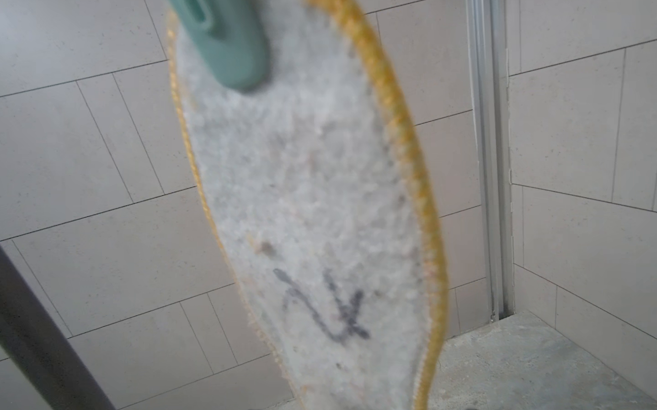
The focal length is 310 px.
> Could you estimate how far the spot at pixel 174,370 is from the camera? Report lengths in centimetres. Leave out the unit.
46.0
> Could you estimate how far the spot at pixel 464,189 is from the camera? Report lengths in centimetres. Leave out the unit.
44.8
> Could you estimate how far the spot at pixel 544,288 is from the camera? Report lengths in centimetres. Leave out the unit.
39.6
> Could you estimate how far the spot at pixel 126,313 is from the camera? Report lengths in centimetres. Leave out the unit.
44.0
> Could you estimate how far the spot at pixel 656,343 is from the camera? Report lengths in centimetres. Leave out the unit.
26.1
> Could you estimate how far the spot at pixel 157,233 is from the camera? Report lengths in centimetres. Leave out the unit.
42.7
